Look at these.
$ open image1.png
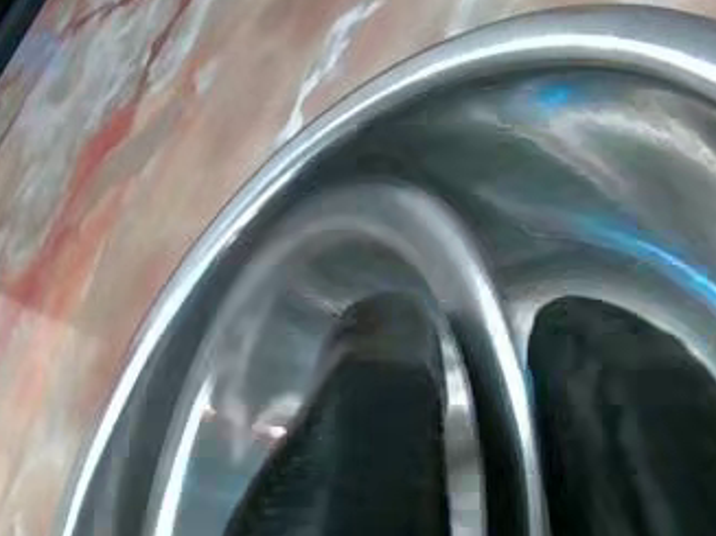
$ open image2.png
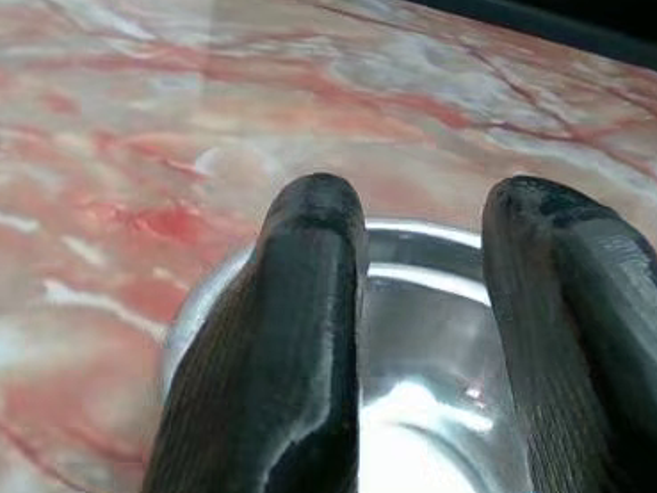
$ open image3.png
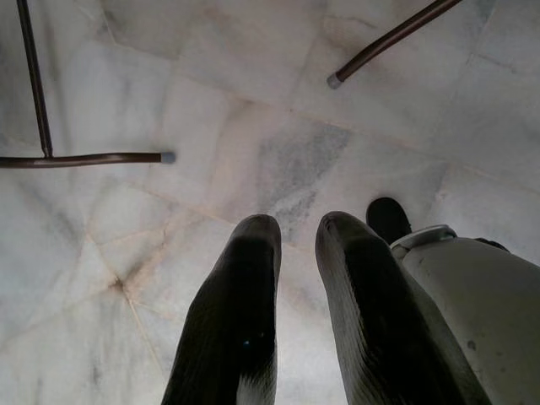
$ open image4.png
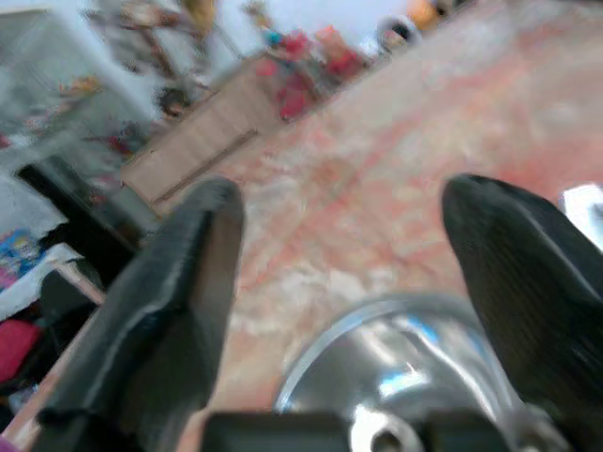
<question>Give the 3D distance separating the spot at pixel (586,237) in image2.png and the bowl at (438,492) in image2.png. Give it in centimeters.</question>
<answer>15.1 centimeters.</answer>
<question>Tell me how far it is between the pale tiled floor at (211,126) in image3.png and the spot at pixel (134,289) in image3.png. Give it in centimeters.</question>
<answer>40.4 centimeters.</answer>
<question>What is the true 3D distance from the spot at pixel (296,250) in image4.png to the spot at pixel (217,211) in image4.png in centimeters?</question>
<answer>34.8 centimeters.</answer>
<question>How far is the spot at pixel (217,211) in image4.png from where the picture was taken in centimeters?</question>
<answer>7.6 centimeters.</answer>
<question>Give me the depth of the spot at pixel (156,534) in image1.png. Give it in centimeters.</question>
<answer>18.5 centimeters.</answer>
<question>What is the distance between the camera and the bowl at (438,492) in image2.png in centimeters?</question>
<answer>20.6 centimeters.</answer>
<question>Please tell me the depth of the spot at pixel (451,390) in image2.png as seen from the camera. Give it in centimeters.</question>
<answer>22.8 centimeters.</answer>
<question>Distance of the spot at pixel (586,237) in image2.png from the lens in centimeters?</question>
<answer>7.3 centimeters.</answer>
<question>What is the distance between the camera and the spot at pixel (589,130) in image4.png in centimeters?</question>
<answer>27.6 centimeters.</answer>
